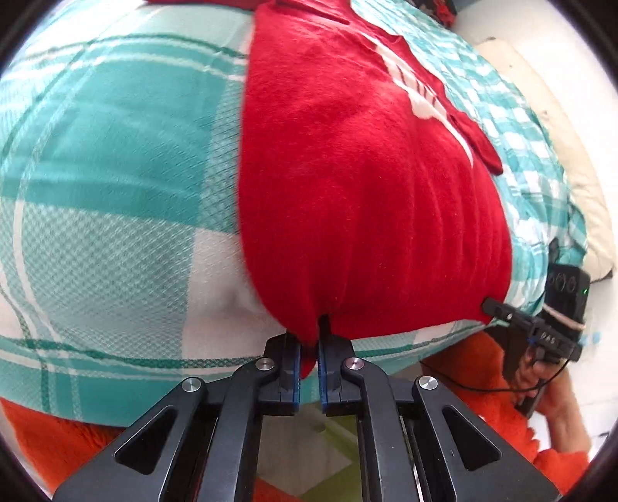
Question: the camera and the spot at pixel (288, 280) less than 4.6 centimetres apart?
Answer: nope

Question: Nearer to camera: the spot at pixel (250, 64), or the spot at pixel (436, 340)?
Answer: the spot at pixel (250, 64)

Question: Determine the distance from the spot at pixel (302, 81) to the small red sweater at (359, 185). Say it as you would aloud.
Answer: six centimetres

